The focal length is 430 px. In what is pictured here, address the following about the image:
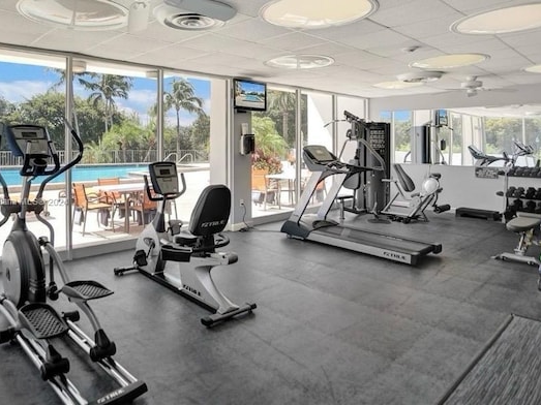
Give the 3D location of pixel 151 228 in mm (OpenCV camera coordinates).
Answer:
(-1277, 283, 4559)

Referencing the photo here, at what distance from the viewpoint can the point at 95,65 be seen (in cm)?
560

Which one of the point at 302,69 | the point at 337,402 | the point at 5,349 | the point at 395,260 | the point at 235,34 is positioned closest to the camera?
the point at 337,402

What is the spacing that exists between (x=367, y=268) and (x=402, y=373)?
2.37 m

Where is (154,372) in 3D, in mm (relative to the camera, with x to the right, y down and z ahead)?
(-721, 1059, 2645)

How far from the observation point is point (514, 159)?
26.8 feet

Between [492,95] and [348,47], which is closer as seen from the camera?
[348,47]

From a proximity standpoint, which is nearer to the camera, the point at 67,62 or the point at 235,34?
the point at 235,34

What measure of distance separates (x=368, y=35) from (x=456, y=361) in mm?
3210

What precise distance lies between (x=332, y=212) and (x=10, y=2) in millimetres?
6826

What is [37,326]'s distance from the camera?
8.57 ft

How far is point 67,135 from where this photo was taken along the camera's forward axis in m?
5.32

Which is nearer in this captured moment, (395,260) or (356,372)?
(356,372)

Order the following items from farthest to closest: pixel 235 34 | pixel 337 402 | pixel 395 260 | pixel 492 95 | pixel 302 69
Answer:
pixel 492 95 > pixel 302 69 > pixel 395 260 > pixel 235 34 > pixel 337 402

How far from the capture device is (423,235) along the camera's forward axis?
680cm

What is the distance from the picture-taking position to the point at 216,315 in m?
3.41

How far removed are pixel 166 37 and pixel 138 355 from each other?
10.5ft

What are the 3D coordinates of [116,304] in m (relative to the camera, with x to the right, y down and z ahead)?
(-1.38, 0.91, 3.79)

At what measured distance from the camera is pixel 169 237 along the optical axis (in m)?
4.52

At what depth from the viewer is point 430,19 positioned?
3.87 meters

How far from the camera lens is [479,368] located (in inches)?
107

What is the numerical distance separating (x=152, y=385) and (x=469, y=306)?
2.76 metres

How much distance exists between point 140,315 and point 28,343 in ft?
2.90
